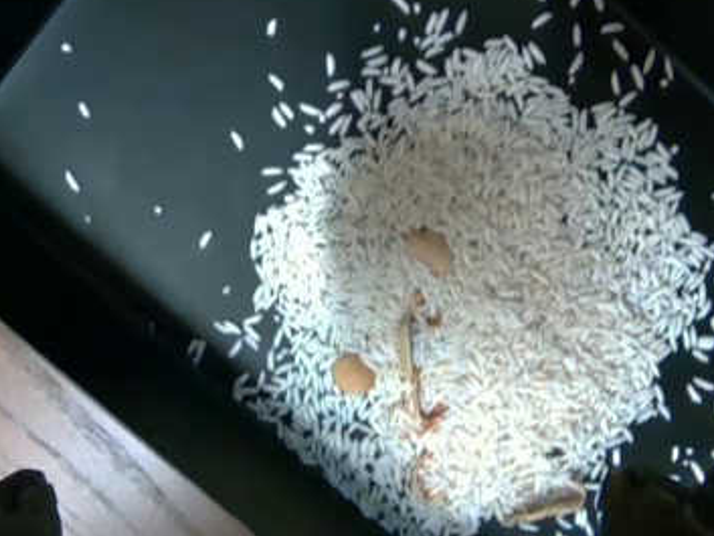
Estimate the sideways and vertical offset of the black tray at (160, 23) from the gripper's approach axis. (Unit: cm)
4.9 cm to the left, 5.2 cm up
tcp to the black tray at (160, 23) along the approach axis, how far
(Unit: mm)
138 mm
